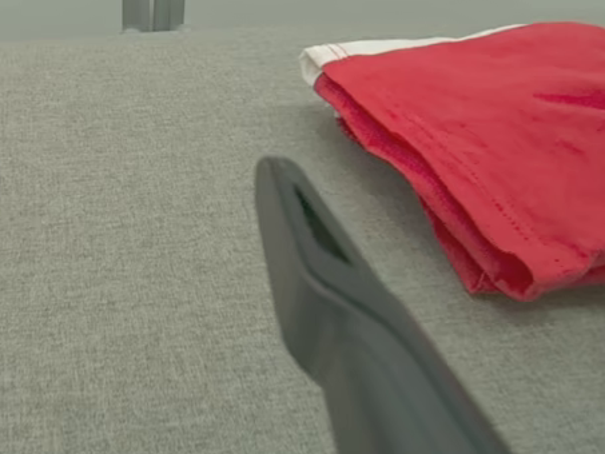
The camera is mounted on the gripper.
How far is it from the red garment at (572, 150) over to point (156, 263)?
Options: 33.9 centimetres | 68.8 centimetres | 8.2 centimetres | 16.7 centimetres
16.7 centimetres

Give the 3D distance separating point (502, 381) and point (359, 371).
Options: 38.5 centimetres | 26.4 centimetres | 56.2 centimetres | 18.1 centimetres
18.1 centimetres

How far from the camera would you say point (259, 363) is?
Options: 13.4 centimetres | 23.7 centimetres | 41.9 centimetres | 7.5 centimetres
23.7 centimetres

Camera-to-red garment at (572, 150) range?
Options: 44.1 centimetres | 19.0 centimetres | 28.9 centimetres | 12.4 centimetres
28.9 centimetres

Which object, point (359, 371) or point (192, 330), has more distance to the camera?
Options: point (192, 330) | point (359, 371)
point (192, 330)

